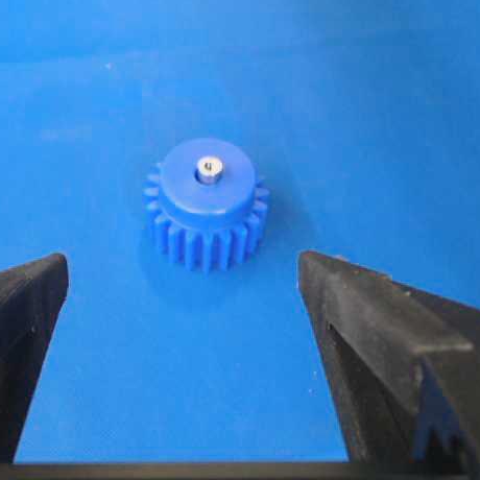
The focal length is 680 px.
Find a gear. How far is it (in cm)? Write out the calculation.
Location: (207, 198)
Edges: (199, 139), (216, 267)
Size in the image = sqrt((216 - 199)^2 + (267 - 139)^2) = 129 px
True size: about 6.7 cm
Depth = focal length * true size / size in the image = 680 * 6.7 / 129 = 35.3 cm
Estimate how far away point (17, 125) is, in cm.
40.6
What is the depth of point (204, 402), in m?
0.313
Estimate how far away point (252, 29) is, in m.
0.459
